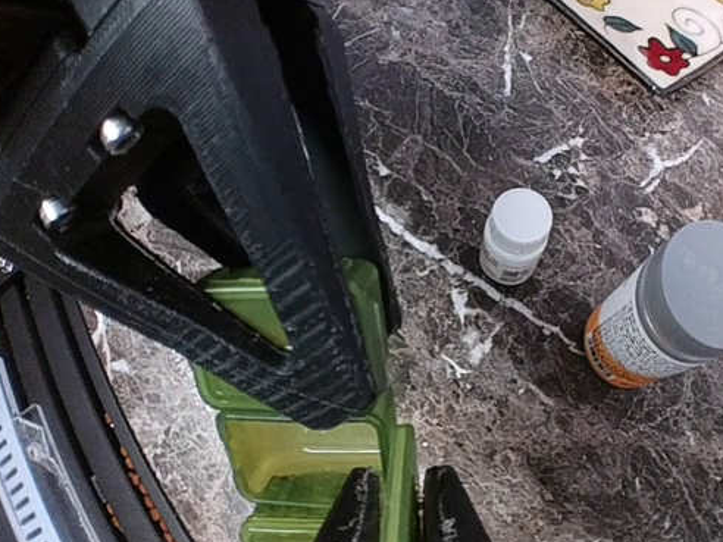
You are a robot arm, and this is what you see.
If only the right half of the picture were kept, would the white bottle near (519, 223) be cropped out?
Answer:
no
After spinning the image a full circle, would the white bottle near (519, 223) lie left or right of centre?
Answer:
right
